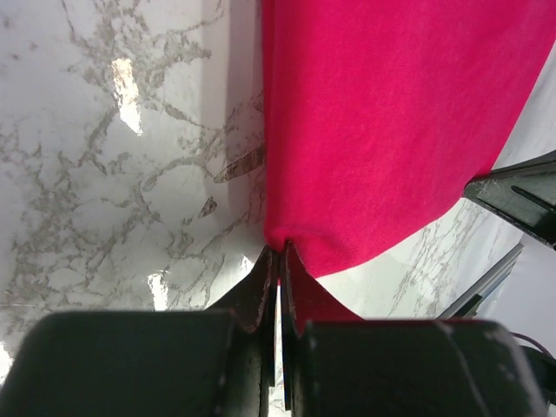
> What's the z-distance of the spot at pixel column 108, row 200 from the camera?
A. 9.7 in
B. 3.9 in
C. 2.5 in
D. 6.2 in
B
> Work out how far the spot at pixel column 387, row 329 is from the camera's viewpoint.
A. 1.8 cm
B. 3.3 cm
B
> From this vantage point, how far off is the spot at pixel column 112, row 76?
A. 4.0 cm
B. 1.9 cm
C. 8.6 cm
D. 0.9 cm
C
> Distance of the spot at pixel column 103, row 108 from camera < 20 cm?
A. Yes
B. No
A
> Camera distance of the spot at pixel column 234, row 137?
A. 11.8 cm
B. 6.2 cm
A
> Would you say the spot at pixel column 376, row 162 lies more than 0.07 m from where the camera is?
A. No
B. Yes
B
